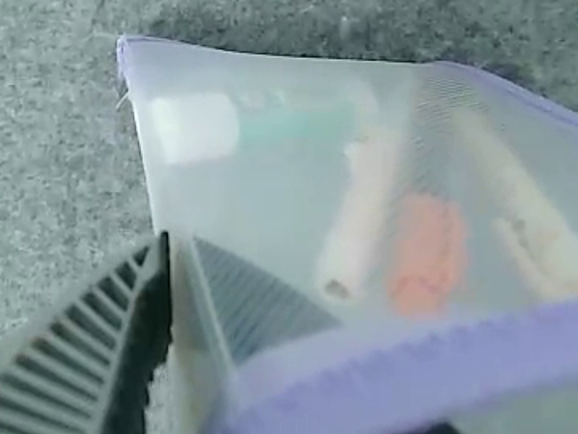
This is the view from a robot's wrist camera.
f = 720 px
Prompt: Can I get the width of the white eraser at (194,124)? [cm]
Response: The width of the white eraser at (194,124) is 2.9 centimetres.

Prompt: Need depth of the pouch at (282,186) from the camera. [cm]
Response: From where the picture was taken, the pouch at (282,186) is about 25.2 centimetres away.

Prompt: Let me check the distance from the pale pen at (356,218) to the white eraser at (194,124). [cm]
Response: The vector from the pale pen at (356,218) to the white eraser at (194,124) has a length of 6.5 centimetres.

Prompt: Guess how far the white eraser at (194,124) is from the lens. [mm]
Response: The estimated depth of the white eraser at (194,124) from the camera is 254 millimetres.

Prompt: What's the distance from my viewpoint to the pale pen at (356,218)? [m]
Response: Measured from the camera, the pale pen at (356,218) is 0.248 metres away.

